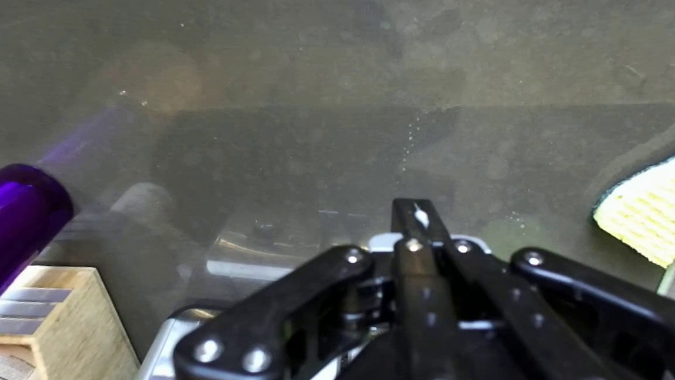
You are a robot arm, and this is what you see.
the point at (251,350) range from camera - 3.4 inches
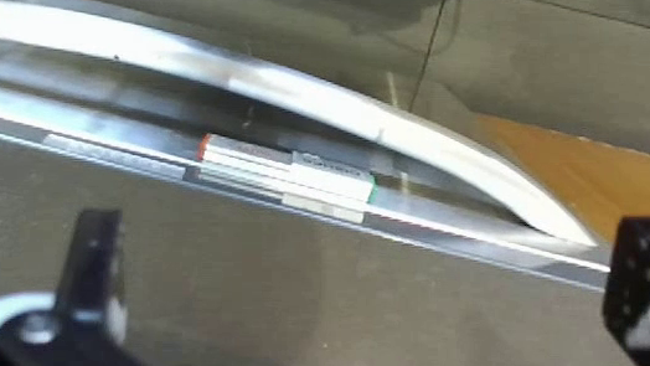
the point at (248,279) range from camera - 19.2 inches
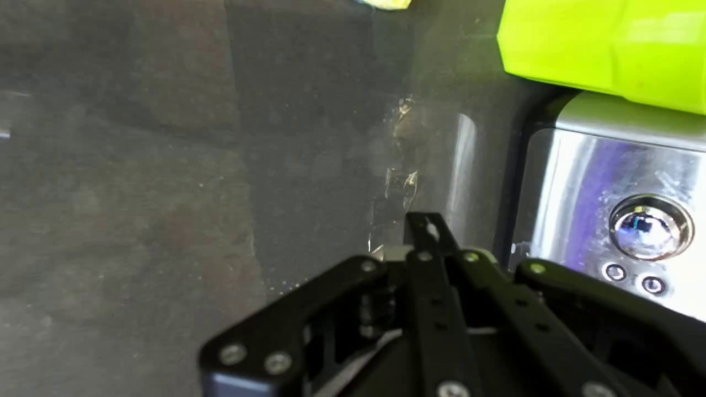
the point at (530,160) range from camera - 11.0 inches
